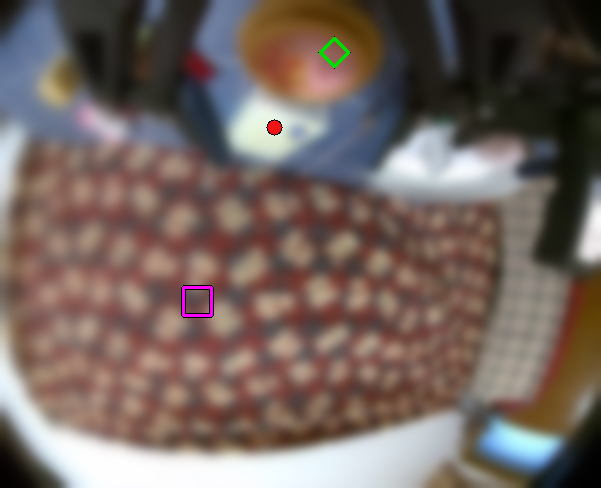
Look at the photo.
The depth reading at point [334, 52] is 13.0 cm.
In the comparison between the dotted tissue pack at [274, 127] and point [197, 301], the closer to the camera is the dotted tissue pack at [274, 127].
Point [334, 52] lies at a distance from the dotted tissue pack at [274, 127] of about 13.0 cm.
